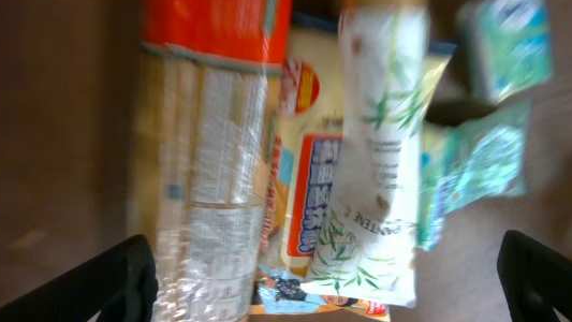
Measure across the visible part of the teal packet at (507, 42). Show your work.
True size ≈ 6.1 cm
Opposite edges: (467, 50), (550, 34)
Apparent size = √((550 − 467)² + (50 − 34)²) = 85 px
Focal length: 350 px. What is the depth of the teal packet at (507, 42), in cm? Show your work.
Depth = focal length × true size / apparent size = 350 × 6.1 / 85 = 25.1 cm
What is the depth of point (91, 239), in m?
0.23
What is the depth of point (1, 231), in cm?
21.7
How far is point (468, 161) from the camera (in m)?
0.25
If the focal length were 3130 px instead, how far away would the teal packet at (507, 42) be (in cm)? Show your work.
Depth = focal length × true size / apparent size = 3130 × 6.1 / 85 = 224.6 cm
